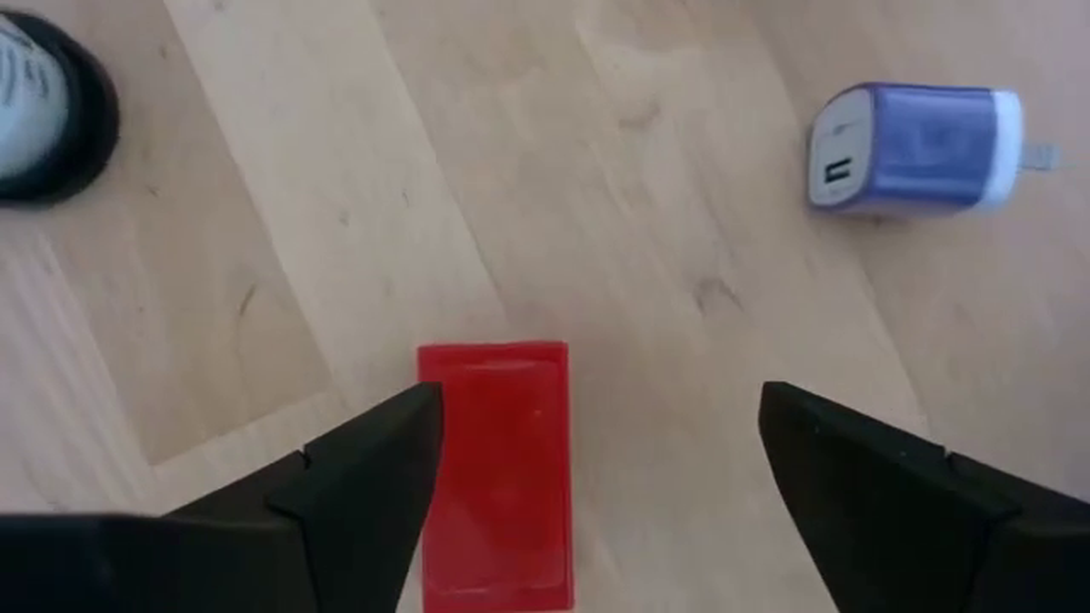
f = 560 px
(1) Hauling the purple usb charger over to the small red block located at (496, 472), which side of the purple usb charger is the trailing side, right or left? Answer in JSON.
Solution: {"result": "right"}
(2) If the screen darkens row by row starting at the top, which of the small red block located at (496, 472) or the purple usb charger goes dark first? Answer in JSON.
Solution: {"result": "the purple usb charger"}
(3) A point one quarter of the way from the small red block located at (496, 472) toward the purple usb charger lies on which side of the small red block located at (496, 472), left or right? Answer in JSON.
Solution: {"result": "right"}
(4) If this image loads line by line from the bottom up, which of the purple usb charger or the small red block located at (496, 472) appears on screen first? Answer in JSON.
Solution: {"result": "the small red block"}
